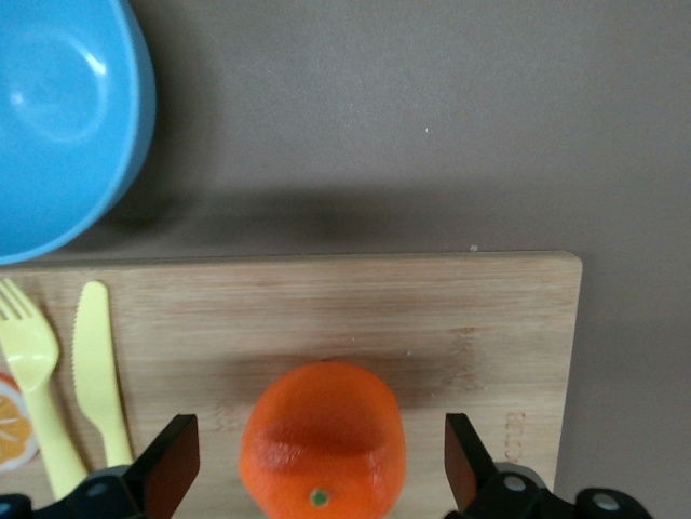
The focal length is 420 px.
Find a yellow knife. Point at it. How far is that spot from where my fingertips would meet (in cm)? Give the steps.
Where the fingertips would meet: pixel (322, 422), depth ≈ 16.4 cm
Yellow knife: pixel (100, 368), depth ≈ 20.6 cm
Ahead = object depth - fingertip depth = 20.6 - 16.4 = 4.2 cm
Right of the fingertips ≈ -11.3 cm
Down from the fingertips ≈ -1.1 cm
Straight-line distance = √(ahead² + right² + down²) = √(4.2² + (-11.3)² + (-1.1)²) = 12.1 cm
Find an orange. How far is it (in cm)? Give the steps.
Position in the image: (322, 437)
Edge pixels: (242, 440), (404, 440)
Apparent size = 404 - 242 = 162 px
Physical size ≈ 7.0 cm
Distance = focal length · physical size / apparent size = 420 · 7.0 / 162 = 18.1 cm
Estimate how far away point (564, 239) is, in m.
0.21
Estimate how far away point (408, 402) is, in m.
0.22
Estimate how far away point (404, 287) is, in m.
0.20
